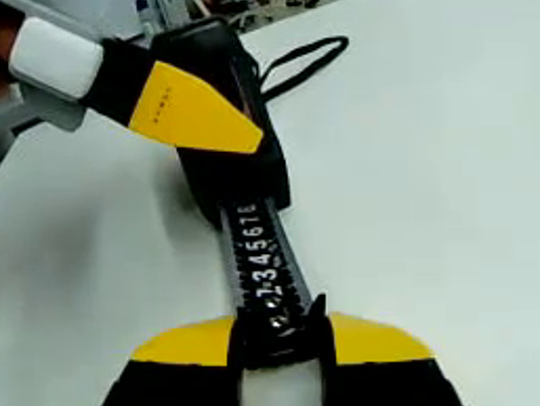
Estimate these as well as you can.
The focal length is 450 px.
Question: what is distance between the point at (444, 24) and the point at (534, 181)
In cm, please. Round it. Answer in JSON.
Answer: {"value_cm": 26}

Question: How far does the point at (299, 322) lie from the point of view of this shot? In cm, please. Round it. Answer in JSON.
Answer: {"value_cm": 12}

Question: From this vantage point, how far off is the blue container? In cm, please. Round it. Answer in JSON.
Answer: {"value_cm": null}

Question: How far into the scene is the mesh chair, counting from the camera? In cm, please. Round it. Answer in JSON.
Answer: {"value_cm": null}

